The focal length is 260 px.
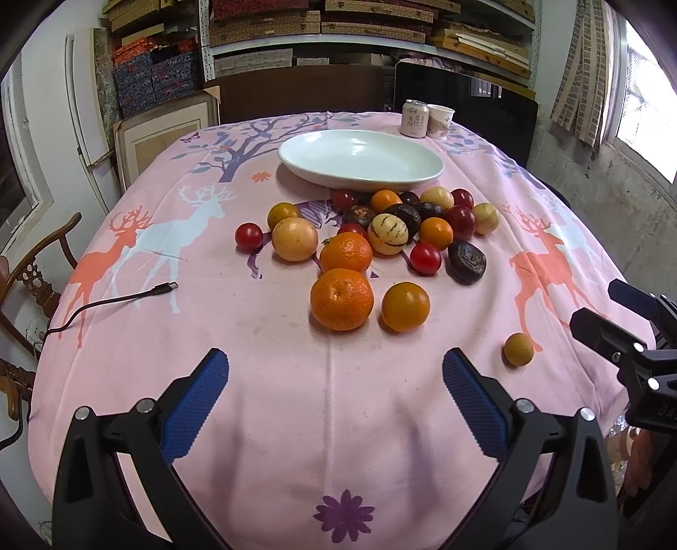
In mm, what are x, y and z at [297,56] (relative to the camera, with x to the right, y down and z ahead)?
(-184, -1120, 941)

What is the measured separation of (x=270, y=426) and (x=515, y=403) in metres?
0.145

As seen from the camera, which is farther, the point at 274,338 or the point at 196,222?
the point at 196,222

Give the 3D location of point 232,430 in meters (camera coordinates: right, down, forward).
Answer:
(-0.069, 0.102, 0.144)

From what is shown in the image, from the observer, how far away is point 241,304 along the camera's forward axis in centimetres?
21.7

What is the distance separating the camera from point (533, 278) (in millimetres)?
239

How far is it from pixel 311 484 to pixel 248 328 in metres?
0.129

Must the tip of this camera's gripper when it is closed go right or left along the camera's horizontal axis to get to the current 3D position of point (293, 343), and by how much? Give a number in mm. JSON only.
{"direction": "left", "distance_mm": 31}

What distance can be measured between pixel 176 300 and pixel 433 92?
4.547ft

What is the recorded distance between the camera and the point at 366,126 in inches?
22.38

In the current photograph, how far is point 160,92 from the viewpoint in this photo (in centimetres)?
89.7

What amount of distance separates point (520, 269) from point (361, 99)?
121.6cm

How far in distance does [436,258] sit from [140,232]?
366 millimetres

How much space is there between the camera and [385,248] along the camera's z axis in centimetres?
24.8

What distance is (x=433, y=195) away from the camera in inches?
11.34

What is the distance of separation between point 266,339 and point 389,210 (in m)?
0.175

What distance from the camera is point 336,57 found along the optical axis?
1.006 meters

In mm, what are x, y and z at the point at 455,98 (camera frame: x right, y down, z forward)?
(629, -937, 1002)

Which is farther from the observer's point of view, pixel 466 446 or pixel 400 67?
pixel 400 67

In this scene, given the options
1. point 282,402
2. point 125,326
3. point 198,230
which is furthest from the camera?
point 198,230

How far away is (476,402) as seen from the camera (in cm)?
7.5

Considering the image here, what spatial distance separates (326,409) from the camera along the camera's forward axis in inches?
6.28

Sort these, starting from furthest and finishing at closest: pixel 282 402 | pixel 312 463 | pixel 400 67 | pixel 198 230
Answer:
pixel 400 67
pixel 198 230
pixel 282 402
pixel 312 463

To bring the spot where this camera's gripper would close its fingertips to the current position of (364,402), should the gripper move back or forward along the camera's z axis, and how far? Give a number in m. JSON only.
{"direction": "forward", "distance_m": 0.033}

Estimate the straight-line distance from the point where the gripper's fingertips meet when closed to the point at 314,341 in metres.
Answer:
0.069

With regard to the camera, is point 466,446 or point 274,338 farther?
point 274,338

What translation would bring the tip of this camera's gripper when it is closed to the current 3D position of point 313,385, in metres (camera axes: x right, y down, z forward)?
(-0.014, 0.040, 0.041)
